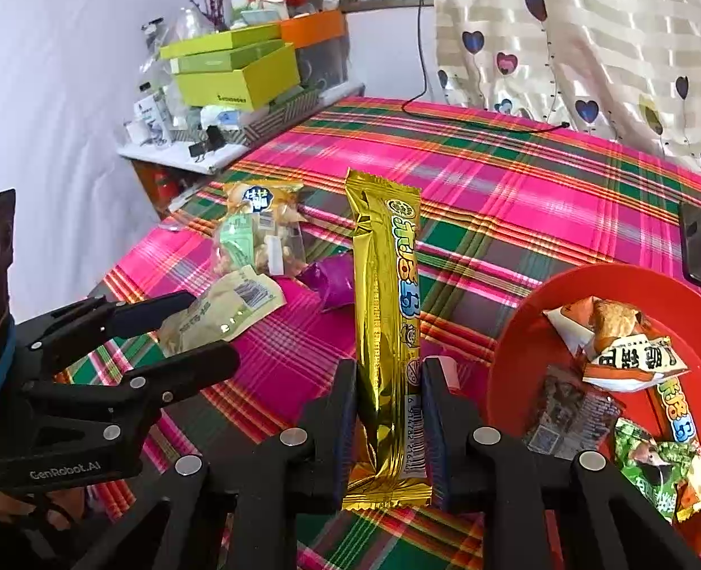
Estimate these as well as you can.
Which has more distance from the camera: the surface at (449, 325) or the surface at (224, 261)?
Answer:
The surface at (224, 261).
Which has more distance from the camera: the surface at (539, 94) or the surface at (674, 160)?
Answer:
The surface at (539, 94).
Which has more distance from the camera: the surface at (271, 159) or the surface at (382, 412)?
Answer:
The surface at (271, 159).
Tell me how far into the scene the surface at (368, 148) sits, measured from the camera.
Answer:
~49.9 centimetres.
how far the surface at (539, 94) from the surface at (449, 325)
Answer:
~59.1 centimetres.
